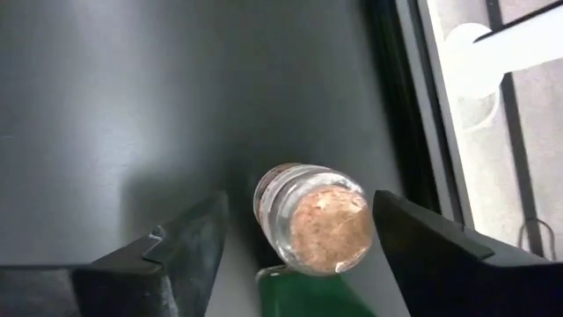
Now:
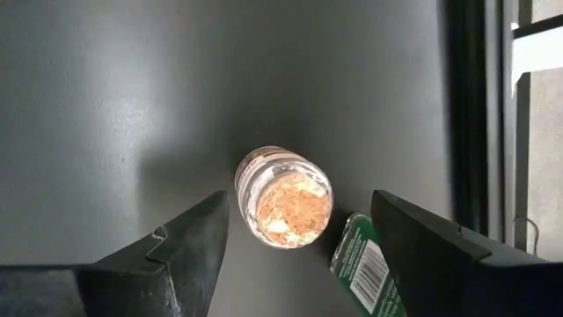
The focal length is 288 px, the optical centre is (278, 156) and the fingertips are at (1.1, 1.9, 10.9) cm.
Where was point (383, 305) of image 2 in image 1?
out of view
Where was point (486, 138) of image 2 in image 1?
[431, 163]
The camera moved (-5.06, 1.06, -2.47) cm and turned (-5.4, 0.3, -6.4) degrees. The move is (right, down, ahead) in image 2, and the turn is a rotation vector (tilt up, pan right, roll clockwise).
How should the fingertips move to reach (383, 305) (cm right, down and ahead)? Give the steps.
In image 1: out of view, so can't triangulate
Depth by eye ≈ 13.2 cm
Right of the camera = (x - centre x) · depth / focal length = (383 - 278) · 13.2 / 288 = 4.8 cm
Down from the camera = (y - centre y) · depth / focal length = (305 - 156) · 13.2 / 288 = 6.8 cm
Offset = (right, down, depth) - fingertips = (4.8, 6.8, 13.2) - (1.1, 1.9, 10.9) = (3.7, 4.9, 2.3) cm
Between the fingers? no
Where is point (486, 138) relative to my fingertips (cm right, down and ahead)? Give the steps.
In image 1: (431, 163)
Lens distortion: small
Without the rotation = (431, 163) rotated by (5.4, -0.3, 6.4) degrees = (429, 153)
Parallax in x = 429 - 486 = -57 px
Pixels from centre = 429 - 278 = 151 px
Depth = (focal length · move right - pixels from centre · move ahead) / parallax = (288 · (-5.06) - 151 · (-2.47)) / (-57) = (-1457.28 - (-372.97)) / (-57) = -1084.31 / (-57) = 19.0 cm
Right of the camera ≈ 13.9 cm
Down from the camera ≈ -1.2 cm
Offset = (right, down, depth) - fingertips = (13.9, -1.2, 19.0) - (1.1, 1.9, 10.9) = (12.8, -3.1, 8.1) cm
Between the fingers? no
